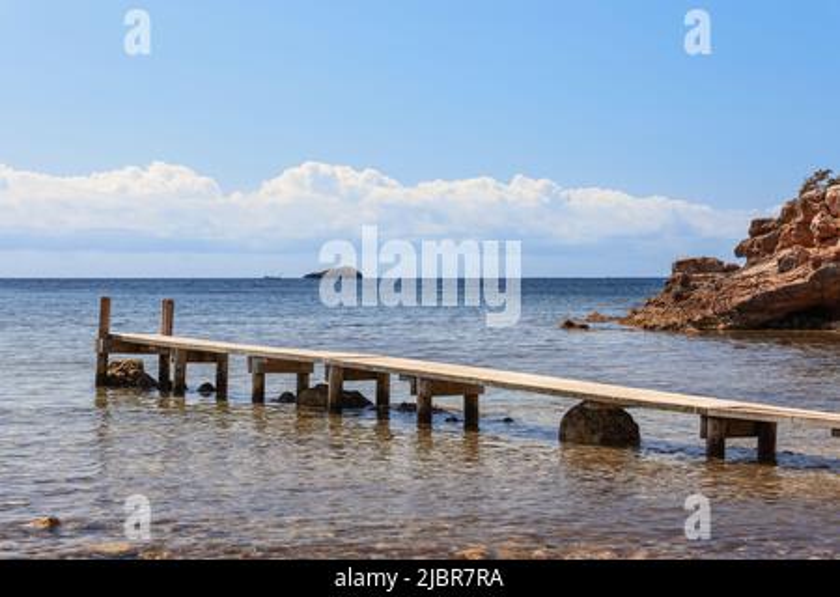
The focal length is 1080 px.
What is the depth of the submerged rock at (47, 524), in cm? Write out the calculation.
Edge pixels: (28, 523), (61, 523)
Physical size ≈ 33.0 cm
Apparent size = 61 − 28 = 33 px
Distance from the camera = focal length × physical size / apparent size = 1080 × 33.0 / 33 = 1080.0 cm
